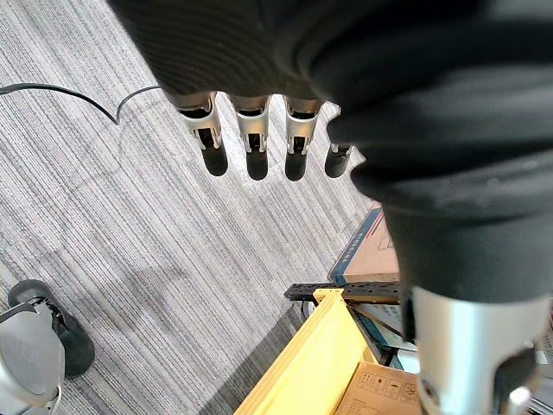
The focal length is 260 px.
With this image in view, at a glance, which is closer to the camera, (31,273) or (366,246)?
(31,273)

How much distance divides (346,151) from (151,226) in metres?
0.581

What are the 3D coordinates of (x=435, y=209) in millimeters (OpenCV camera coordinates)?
(29, -1, 51)

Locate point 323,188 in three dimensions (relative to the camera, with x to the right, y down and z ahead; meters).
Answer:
(0.142, -0.105, 0.961)

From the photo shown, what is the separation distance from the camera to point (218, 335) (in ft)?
2.164

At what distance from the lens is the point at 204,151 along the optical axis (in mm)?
152

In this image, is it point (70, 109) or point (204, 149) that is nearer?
point (204, 149)

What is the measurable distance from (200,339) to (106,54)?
0.697m

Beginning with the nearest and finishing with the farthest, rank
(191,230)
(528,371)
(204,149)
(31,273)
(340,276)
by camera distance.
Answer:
(528,371) → (204,149) → (31,273) → (191,230) → (340,276)

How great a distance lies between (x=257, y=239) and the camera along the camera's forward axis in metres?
0.759

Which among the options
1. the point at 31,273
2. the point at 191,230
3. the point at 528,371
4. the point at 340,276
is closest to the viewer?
the point at 528,371

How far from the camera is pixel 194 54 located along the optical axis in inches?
2.79

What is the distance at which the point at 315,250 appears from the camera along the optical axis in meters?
0.898

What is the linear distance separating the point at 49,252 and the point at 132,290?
16.8 cm

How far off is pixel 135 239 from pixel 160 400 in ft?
1.180

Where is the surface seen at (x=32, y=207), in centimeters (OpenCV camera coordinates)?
(-48.3, -1.8, 49.3)

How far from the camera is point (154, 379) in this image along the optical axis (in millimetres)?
574

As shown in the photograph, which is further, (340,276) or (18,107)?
(340,276)

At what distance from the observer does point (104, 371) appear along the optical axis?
0.530 metres

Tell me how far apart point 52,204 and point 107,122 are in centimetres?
20.8

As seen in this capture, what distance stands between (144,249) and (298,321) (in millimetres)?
493

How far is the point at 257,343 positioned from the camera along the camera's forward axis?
2.363 ft

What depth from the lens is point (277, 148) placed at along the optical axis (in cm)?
84.8
